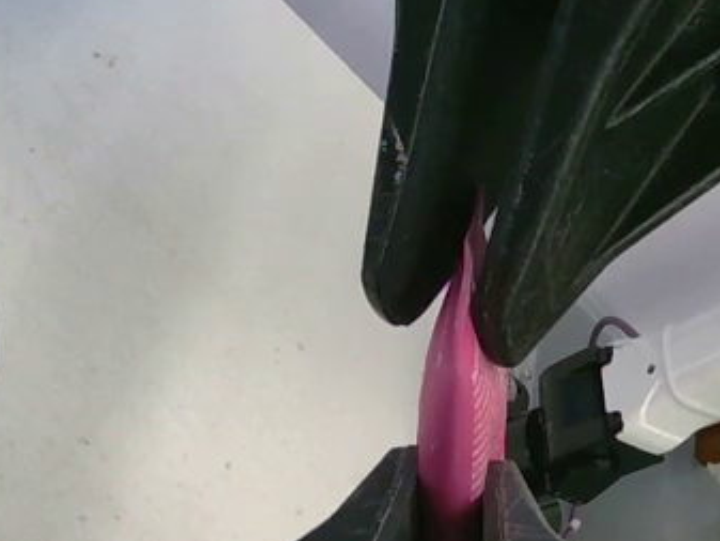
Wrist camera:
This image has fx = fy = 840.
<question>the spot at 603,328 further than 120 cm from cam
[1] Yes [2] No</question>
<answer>2</answer>
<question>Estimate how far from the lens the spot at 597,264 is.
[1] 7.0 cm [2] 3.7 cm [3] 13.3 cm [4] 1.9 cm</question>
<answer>3</answer>
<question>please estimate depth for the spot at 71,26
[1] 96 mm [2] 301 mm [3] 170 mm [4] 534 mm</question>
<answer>4</answer>
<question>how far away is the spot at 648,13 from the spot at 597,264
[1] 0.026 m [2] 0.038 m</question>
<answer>2</answer>
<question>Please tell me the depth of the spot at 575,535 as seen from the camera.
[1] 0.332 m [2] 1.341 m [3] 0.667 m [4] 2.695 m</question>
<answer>3</answer>
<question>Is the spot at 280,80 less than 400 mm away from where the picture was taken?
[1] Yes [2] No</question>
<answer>2</answer>
